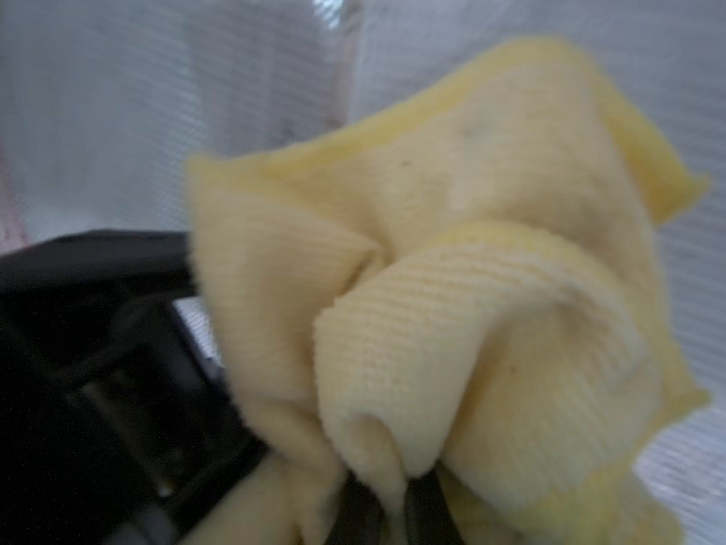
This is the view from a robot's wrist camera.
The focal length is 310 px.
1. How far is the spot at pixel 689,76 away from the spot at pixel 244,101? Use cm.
About 11.5 centimetres.
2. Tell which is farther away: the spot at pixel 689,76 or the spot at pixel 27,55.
The spot at pixel 27,55.
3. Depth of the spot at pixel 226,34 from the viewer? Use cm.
About 9.5 centimetres.
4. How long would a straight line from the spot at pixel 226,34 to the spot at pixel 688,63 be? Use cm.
About 11.8 centimetres.
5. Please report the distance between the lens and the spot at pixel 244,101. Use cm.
About 10.1 centimetres.
